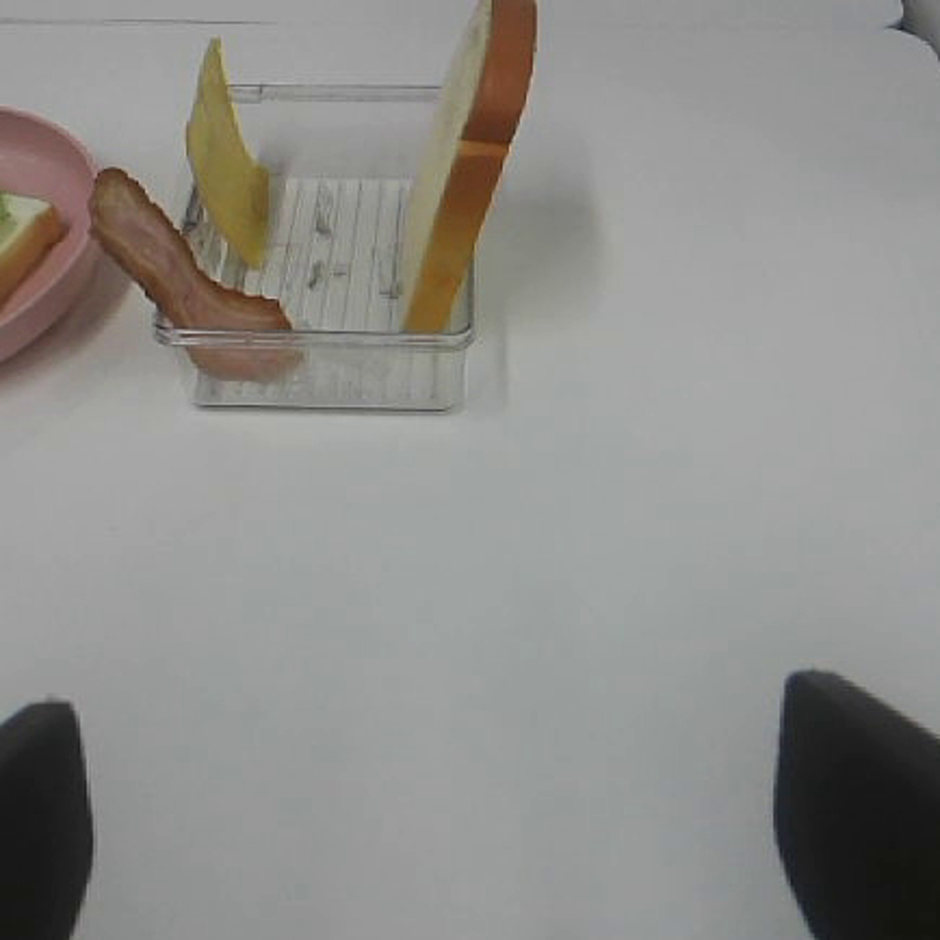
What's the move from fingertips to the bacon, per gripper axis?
left 103 mm, up 8 mm, forward 342 mm
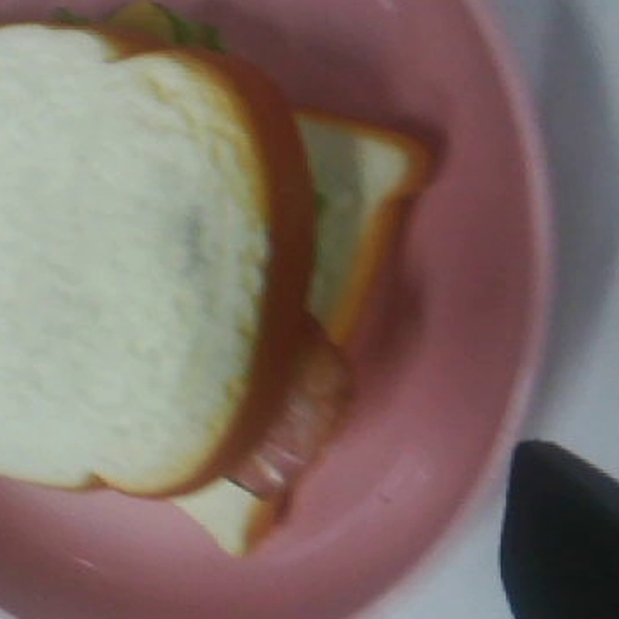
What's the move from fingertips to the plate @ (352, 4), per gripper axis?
right 36 mm, up 63 mm, forward 101 mm
